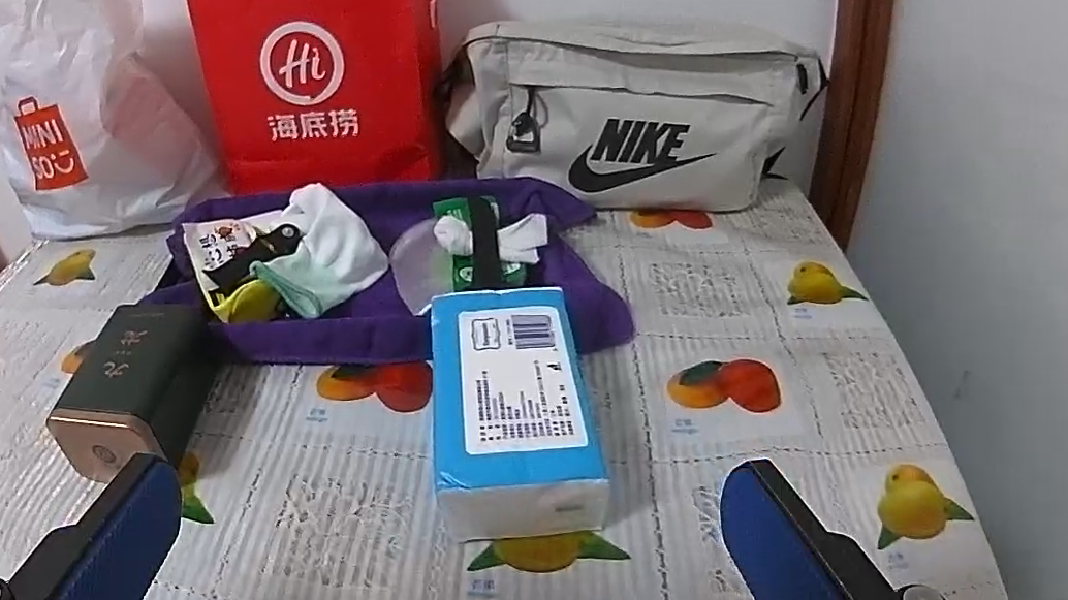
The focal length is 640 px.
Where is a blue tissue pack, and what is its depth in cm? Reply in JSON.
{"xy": [516, 440], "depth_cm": 32.3}
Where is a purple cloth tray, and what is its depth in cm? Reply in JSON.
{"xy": [373, 327], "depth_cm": 44.4}
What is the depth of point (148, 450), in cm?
35.0
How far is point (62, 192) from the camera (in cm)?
58.0
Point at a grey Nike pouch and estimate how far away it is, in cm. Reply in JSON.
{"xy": [625, 114], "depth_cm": 56.5}
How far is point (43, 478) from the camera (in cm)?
37.3
